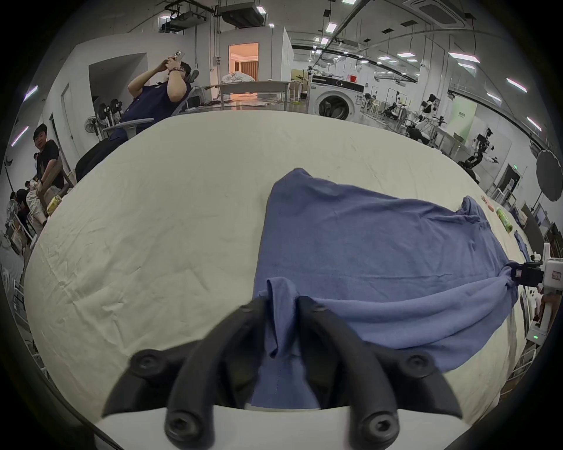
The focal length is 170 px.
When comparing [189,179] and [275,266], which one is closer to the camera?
[275,266]

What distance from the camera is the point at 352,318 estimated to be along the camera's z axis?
10.9 cm

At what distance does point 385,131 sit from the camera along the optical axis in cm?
69.6

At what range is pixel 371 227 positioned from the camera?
8.34 inches

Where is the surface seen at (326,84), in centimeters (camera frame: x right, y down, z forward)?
(46.5, -148.1, 129.3)

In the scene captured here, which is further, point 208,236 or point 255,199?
point 255,199

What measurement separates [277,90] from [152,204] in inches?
74.43

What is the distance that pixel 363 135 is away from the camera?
21.39 inches

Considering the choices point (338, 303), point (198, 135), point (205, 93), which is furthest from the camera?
point (205, 93)

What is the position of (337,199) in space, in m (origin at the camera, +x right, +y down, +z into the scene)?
(0.082, -0.039, 0.236)

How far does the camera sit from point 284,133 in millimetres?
449

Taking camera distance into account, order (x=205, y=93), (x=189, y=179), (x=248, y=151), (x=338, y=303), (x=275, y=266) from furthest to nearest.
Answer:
1. (x=205, y=93)
2. (x=248, y=151)
3. (x=189, y=179)
4. (x=275, y=266)
5. (x=338, y=303)

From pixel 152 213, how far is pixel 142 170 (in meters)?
0.205

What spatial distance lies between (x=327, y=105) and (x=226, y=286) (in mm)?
2129

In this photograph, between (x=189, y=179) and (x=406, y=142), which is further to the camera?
(x=406, y=142)

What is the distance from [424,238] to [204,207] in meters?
0.346

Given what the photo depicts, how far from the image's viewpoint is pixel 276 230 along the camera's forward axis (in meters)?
0.197

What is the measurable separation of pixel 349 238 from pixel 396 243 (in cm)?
7.6

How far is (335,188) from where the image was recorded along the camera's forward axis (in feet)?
0.804

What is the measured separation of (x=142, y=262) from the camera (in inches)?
6.14

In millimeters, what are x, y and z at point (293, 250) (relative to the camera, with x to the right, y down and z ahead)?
(13, 28, 183)

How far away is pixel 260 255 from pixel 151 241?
0.151m

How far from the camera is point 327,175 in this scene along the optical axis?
0.299 metres
